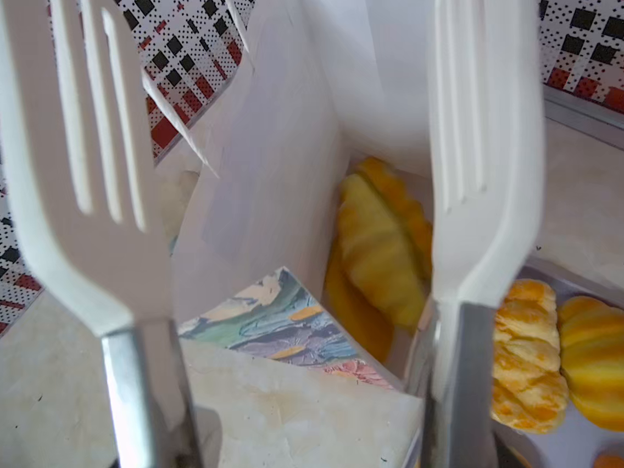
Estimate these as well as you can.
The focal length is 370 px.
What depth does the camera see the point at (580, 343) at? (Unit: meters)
0.297 m
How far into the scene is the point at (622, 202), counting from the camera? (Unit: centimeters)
35.6 cm
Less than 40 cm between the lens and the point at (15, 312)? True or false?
false
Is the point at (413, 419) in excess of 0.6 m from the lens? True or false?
false
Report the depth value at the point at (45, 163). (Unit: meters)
0.056 m
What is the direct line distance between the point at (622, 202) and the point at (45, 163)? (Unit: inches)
17.9 in
